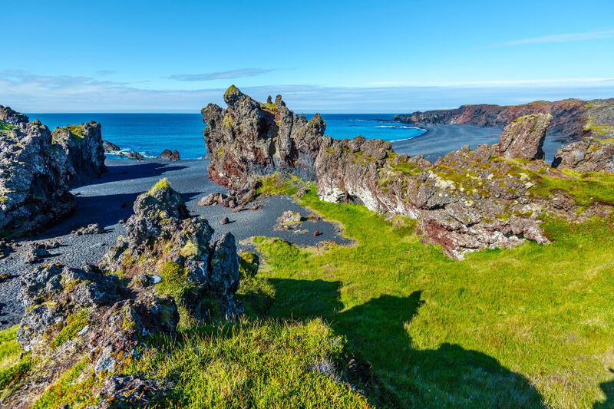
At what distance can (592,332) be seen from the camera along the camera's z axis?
57.6 feet

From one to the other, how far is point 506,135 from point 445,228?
67.9 feet

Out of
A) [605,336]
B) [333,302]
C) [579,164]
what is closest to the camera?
[605,336]

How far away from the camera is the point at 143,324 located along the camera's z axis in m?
9.80

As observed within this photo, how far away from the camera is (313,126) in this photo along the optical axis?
75625mm

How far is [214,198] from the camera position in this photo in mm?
69062

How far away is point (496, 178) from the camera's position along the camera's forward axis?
105 feet

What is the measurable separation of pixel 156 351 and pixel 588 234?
3295 cm

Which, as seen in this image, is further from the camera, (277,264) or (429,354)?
(277,264)

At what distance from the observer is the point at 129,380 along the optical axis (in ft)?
23.6

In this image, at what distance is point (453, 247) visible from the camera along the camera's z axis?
3406 cm

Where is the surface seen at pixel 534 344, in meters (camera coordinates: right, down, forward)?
(12.91, 7.97, 17.17)

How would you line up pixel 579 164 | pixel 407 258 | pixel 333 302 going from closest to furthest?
pixel 333 302
pixel 407 258
pixel 579 164

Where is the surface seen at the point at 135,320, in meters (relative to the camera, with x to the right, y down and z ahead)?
(-5.43, 3.67, 9.59)

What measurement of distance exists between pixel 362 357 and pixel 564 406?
8.14 metres

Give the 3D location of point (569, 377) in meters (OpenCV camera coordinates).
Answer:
(12.00, 7.94, 13.86)

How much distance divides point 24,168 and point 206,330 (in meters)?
64.0

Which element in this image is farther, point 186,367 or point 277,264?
point 277,264

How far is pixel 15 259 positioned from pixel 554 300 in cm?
5945

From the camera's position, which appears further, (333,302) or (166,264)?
(333,302)

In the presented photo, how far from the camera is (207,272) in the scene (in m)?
19.1

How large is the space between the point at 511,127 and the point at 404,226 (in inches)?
823

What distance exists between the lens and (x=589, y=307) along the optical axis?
64.4ft
